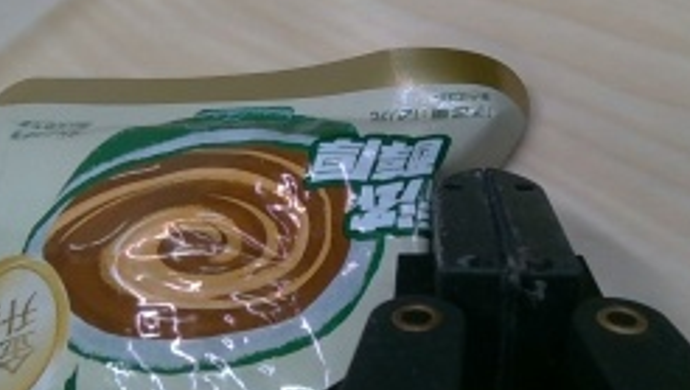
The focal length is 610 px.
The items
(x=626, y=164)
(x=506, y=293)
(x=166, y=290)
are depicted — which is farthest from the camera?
(x=626, y=164)

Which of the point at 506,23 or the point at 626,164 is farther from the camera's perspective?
the point at 506,23

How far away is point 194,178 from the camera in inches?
4.17

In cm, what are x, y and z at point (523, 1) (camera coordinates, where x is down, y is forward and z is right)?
(-4.8, 14.5, 4.4)

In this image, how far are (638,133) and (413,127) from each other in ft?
0.183

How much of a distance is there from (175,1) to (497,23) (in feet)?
0.275

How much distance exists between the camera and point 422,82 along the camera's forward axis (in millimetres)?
109

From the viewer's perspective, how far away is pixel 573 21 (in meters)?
0.140

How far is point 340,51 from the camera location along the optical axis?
0.486ft

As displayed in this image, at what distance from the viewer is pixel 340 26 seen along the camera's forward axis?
15.1 centimetres

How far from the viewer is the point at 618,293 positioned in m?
0.112

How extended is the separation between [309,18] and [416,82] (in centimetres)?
5.5

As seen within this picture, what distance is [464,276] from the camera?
7.4 centimetres

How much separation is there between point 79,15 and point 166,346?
108 mm

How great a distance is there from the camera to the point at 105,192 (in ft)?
0.365

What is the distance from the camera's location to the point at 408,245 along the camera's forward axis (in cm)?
9.3

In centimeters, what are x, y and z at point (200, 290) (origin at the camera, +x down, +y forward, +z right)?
(1.5, 9.8, -2.2)

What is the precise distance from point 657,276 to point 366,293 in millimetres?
61

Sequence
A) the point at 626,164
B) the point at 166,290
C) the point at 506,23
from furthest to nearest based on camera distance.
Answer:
the point at 506,23 → the point at 626,164 → the point at 166,290

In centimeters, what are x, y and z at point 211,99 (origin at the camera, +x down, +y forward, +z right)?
(-1.9, 12.7, -2.6)

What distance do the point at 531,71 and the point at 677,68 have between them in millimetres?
33

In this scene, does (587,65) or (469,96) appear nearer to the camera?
(469,96)

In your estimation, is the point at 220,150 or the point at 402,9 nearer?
the point at 220,150
